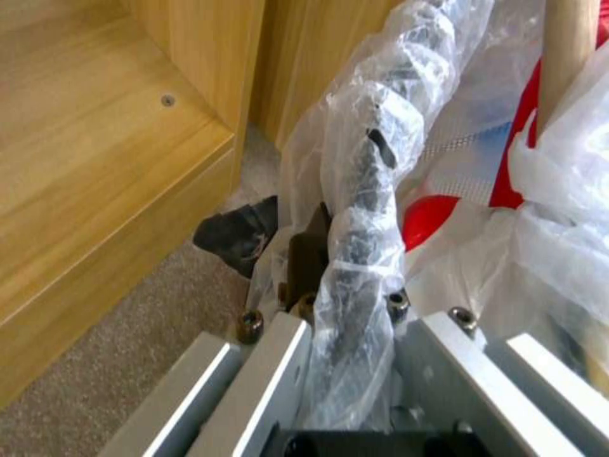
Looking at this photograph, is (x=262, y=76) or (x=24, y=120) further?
(x=262, y=76)

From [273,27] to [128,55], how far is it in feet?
0.551

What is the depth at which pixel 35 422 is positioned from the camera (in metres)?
0.269

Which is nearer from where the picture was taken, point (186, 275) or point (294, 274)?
point (294, 274)

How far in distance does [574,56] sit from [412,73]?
55mm

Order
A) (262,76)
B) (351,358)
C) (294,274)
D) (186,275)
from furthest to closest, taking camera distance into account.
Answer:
(262,76) → (186,275) → (294,274) → (351,358)

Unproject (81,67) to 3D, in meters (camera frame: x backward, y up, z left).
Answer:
(-0.320, 0.127, 0.232)

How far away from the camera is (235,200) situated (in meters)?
0.422

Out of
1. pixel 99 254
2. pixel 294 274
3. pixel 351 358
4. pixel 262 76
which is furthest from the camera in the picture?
pixel 262 76

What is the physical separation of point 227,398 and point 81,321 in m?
0.297

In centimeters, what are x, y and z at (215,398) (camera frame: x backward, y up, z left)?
(-7.7, -3.2, 2.2)

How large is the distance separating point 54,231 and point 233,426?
0.262 m

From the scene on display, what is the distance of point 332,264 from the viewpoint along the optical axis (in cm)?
10.0

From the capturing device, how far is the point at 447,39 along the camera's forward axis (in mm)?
129

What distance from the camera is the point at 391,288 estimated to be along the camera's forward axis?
102 millimetres

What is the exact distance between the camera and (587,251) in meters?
0.100

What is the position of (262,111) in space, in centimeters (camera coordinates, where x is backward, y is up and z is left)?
(-45.5, 13.1, 6.0)

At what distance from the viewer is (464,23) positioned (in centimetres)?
13.1

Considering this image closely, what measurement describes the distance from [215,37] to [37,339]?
254 mm

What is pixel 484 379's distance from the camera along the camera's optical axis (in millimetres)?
69

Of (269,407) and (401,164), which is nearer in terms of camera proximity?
(269,407)

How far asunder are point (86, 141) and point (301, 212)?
253 millimetres

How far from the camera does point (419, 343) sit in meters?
0.088
